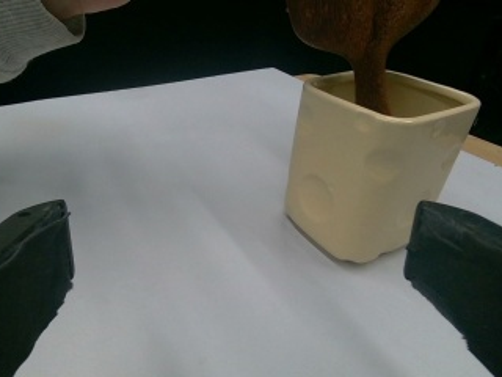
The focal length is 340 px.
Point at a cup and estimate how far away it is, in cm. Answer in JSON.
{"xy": [371, 164], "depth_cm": 18.7}
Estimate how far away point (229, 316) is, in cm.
20.2
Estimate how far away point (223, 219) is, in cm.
27.8
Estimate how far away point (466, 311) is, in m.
0.07
